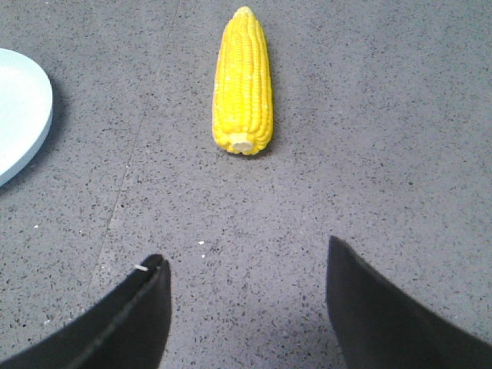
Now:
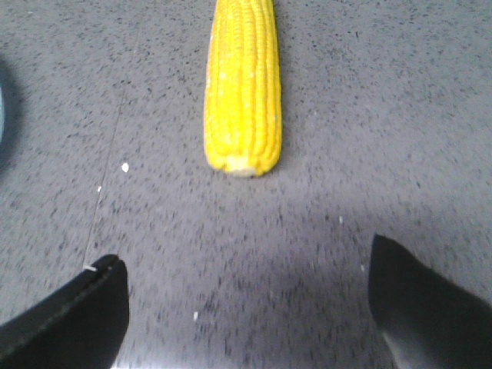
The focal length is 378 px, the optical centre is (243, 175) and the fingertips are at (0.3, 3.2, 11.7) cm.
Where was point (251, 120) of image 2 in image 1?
[249, 106]
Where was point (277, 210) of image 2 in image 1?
[270, 182]
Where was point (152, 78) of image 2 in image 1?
[171, 91]
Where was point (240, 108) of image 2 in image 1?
[241, 98]
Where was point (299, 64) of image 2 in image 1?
[286, 83]
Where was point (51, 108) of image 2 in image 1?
[89, 111]
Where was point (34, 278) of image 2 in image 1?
[70, 228]
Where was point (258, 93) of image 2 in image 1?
[255, 90]
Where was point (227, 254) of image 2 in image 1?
[229, 212]
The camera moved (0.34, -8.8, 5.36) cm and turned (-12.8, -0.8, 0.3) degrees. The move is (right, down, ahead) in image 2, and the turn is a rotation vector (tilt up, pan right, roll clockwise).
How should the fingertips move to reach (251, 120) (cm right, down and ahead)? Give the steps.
Match in image 1: (249, 106)
Lens distortion: small
Corrected for the turn = (249, 106) rotated by (12.8, 0.8, -0.3) degrees = (254, 13)
Shift in y = 13 - 120 = -107 px
Pixels from centre = 13 - 175 = -162 px
Depth = (focal length × move down - pixels from centre × move ahead) / shift = (378 × (-8.8) - (-162) × 5.36) / (-107) = (-3326.4 - (-868.32)) / (-107) = -2458.08 / (-107) = 23.0 cm
Right of the camera = (x - centre x) × depth / focal length = (251 - 243) × 23.0 / 378 = 0.5 cm
Down from the camera = (y - centre y) × depth / focal length = (120 - 175) × 23.0 / 378 = -3.3 cm
From the fingertips = (right, down, depth) - fingertips = (0.5, -3.3, 23.0) - (0.3, 3.2, 11.7) = (0.2, -6.5, 11.3) cm
Between the fingers? no
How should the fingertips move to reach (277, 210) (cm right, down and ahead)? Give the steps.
Match in image 1: (270, 182)
Lens distortion: small
Corrected for the turn = (270, 182) rotated by (12.8, 0.8, -0.3) degrees = (276, 96)
Shift in y = 96 - 210 = -114 px
Pixels from centre = 96 - 175 = -79 px
Depth = (focal length × move down - pixels from centre × move ahead) / shift = (378 × (-8.8) - (-79) × 5.36) / (-114) = (-3326.4 - (-423.44)) / (-114) = -2902.96 / (-114) = 25.5 cm
Right of the camera = (x - centre x) × depth / focal length = (277 - 243) × 25.5 / 378 = 2.3 cm
Down from the camera = (y - centre y) × depth / focal length = (210 - 175) × 25.5 / 378 = 2.4 cm
From the fingertips = (right, down, depth) - fingertips = (2.3, 2.4, 25.5) - (0.3, 3.2, 11.7) = (2.0, -0.8, 13.8) cm
Between the fingers? no
